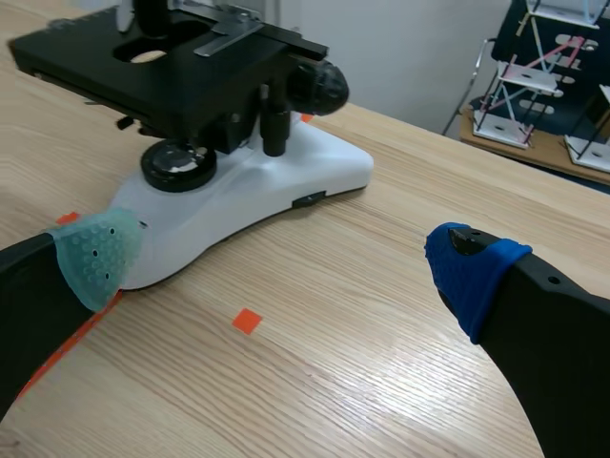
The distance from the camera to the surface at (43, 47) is 22.7 cm.
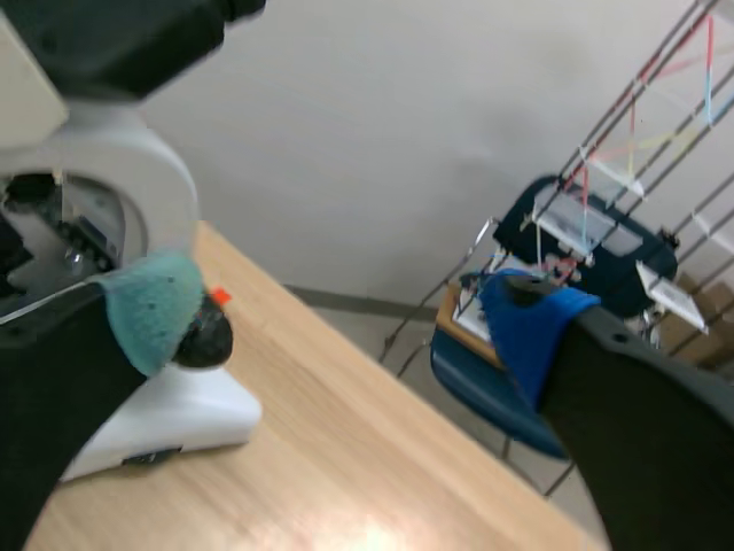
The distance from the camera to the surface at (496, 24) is 101.2 cm.
